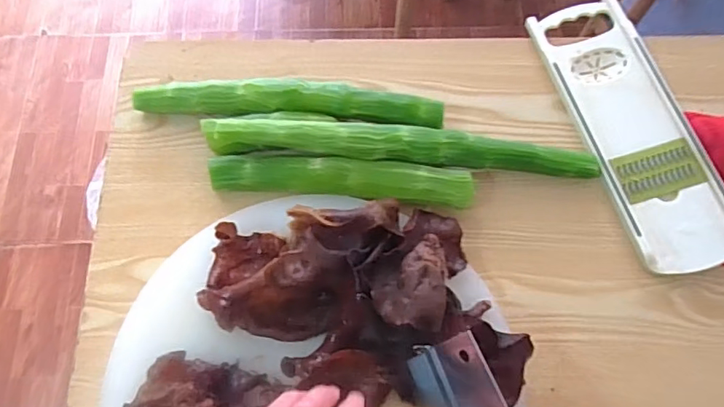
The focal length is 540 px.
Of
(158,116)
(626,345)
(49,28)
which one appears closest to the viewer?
(626,345)

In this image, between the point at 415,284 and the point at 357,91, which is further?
the point at 357,91

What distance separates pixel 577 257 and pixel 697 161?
0.160 meters

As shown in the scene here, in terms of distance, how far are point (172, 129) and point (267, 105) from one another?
114 millimetres

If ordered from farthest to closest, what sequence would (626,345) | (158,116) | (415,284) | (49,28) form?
(49,28)
(158,116)
(626,345)
(415,284)

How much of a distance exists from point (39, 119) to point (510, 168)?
4.275ft

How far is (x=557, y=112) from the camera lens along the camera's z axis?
60.7cm

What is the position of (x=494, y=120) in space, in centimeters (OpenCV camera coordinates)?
(14.9, -9.4, 61.6)

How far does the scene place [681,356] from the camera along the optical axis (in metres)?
0.530

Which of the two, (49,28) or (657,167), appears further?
(49,28)

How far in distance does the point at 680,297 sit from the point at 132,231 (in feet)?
1.798

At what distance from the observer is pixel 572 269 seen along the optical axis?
550 mm

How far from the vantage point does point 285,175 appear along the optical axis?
53.2cm

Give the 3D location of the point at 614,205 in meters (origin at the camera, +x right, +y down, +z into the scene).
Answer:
(0.257, 0.002, 0.564)

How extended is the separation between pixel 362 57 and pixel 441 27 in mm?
1037

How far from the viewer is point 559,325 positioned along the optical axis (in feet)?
1.742

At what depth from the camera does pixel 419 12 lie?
158.5 centimetres

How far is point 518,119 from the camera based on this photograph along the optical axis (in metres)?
0.613

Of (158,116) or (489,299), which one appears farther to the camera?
(158,116)

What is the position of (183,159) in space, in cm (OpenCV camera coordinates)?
(-19.1, -4.7, 57.1)

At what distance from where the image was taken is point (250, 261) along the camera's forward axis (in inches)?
20.09

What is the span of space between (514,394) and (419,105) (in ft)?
0.933

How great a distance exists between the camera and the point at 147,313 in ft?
1.641
